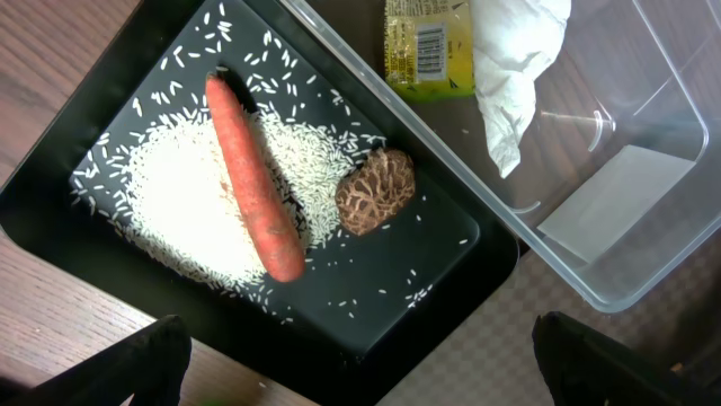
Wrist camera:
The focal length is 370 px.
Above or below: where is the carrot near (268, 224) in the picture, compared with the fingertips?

In the picture, the carrot near (268, 224) is above the fingertips.

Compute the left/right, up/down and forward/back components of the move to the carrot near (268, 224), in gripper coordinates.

Using the gripper's own axes, the move from the fingertips to the carrot near (268, 224) is 5.8 cm left, 4.0 cm down and 12.7 cm forward.

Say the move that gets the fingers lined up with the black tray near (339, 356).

The move is 1.9 cm left and 18.0 cm down.

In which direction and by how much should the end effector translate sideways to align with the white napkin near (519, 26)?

About 9.4 cm right.

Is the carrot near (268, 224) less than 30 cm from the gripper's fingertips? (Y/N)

Y

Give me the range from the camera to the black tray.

About 30.9 cm from the camera.

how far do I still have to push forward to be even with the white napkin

17.2 cm forward.

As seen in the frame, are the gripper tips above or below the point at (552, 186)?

In the frame, the gripper tips are below the point at (552, 186).

